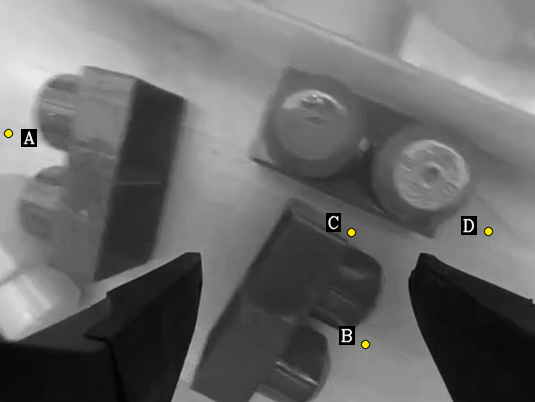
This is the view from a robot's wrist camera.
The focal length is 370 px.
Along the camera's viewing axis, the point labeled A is 6 inches out.
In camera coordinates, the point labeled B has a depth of 6 inches.
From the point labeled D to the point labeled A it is 8 inches.
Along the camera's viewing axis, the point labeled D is 5 inches out.
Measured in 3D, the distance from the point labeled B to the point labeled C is 2 inches.
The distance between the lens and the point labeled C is 6 inches.
